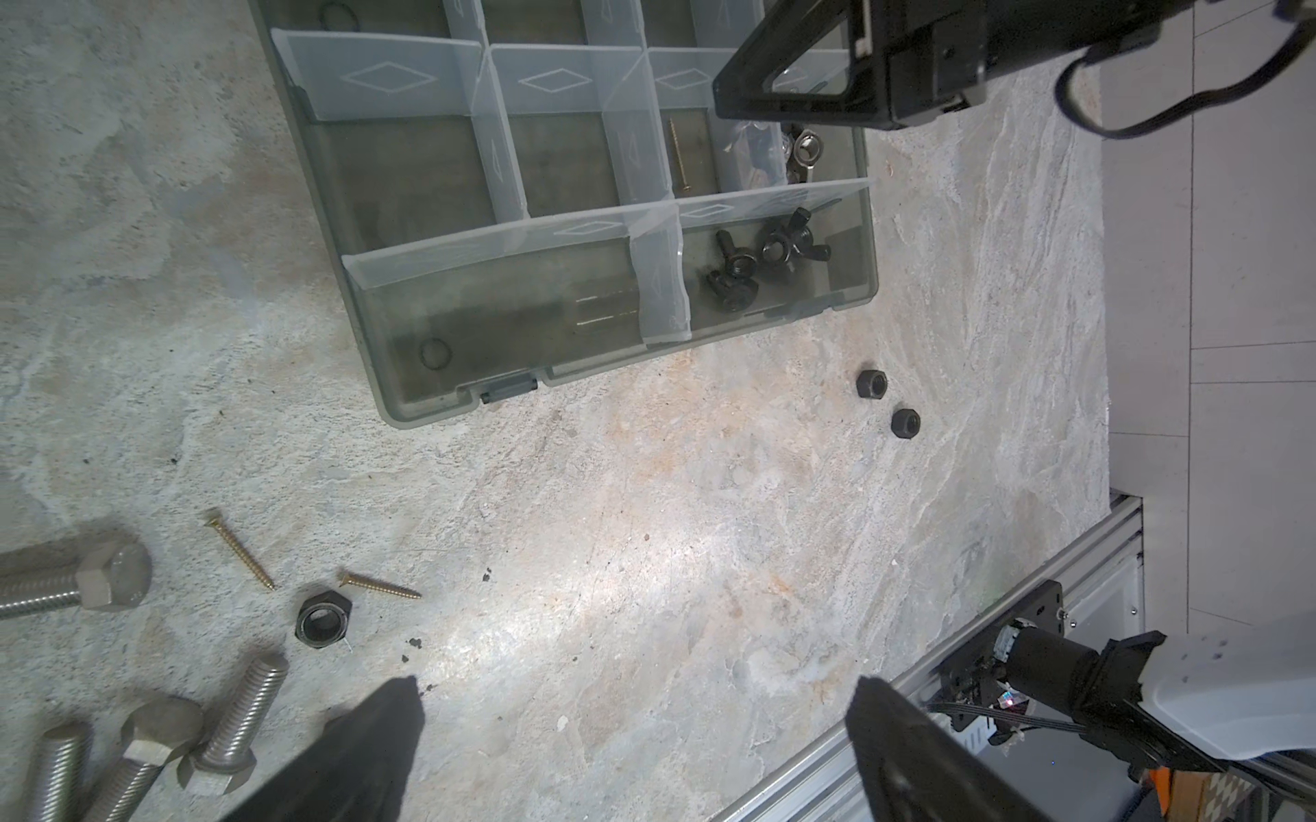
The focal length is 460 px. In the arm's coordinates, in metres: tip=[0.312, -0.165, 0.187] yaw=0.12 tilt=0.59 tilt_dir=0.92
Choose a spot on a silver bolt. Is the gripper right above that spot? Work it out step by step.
Silver bolt: at (103, 583)
Going straight down, the gripper lands at: (492, 520)
Offset right in the picture ~ -0.147 m
Offset up in the picture ~ -0.003 m
Picture right, in the arm's axes = (cos(yaw), sin(yaw)) = (cos(0.12), sin(0.12)) = (0.993, 0.120)
Picture up, in the arm's axes = (-sin(yaw), cos(yaw)) = (-0.120, 0.993)
Move = offset right * picture right + offset up * picture up = -0.147 * (0.993, 0.120) + (-0.003) * (-0.120, 0.993) = (-0.146, -0.021) m
New position = tip + move = (0.312, -0.165) + (-0.146, -0.021) = (0.166, -0.186) m
Distance to move = sqrt((-0.146)**2 + (-0.021)**2) = 0.148 m
Lined up (within 0.02 m)? 0.148 >= 0.02, so no
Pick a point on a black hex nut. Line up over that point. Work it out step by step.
Black hex nut: at (322, 618)
Going straight down, the gripper lands at: (492, 520)
Offset right in the picture ~ -0.081 m
Offset up in the picture ~ -0.037 m
Picture right, in the arm's axes = (cos(yaw), sin(yaw)) = (cos(0.12), sin(0.12)) = (0.993, 0.120)
Picture up, in the arm's axes = (-sin(yaw), cos(yaw)) = (-0.120, 0.993)
Move = offset right * picture right + offset up * picture up = -0.081 * (0.993, 0.120) + (-0.037) * (-0.120, 0.993) = (-0.076, -0.046) m
New position = tip + move = (0.312, -0.165) + (-0.076, -0.046) = (0.236, -0.211) m
Distance to move = sqrt((-0.076)**2 + (-0.046)**2) = 0.089 m
Lined up before the move (within 0.02 m)? 0.089 >= 0.02, so no
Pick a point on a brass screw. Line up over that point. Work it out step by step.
Brass screw: at (212, 518)
Going straight down, the gripper lands at: (492, 520)
Offset right in the picture ~ -0.120 m
Offset up in the picture ~ 0.013 m
Picture right, in the arm's axes = (cos(yaw), sin(yaw)) = (cos(0.12), sin(0.12)) = (0.993, 0.120)
Picture up, in the arm's axes = (-sin(yaw), cos(yaw)) = (-0.120, 0.993)
Move = offset right * picture right + offset up * picture up = -0.120 * (0.993, 0.120) + 0.013 * (-0.120, 0.993) = (-0.121, -0.001) m
New position = tip + move = (0.312, -0.165) + (-0.121, -0.001) = (0.191, -0.166) m
Distance to move = sqrt((-0.121)**2 + (-0.001)**2) = 0.121 m
Lined up before the move (within 0.02 m)? 0.121 >= 0.02, so no
